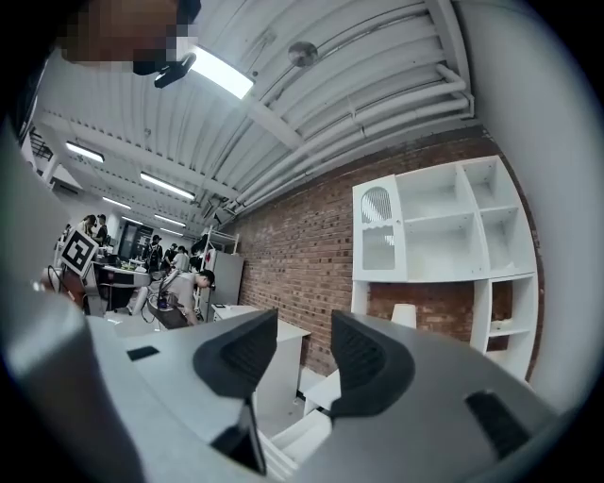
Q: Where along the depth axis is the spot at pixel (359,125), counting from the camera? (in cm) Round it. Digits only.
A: 109
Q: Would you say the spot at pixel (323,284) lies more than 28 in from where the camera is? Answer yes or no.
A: Yes
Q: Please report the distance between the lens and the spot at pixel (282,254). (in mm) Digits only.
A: 1857
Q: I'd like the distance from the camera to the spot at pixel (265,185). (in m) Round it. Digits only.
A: 2.22
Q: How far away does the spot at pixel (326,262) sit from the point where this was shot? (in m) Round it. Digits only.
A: 1.37
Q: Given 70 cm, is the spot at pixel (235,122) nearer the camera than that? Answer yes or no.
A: No
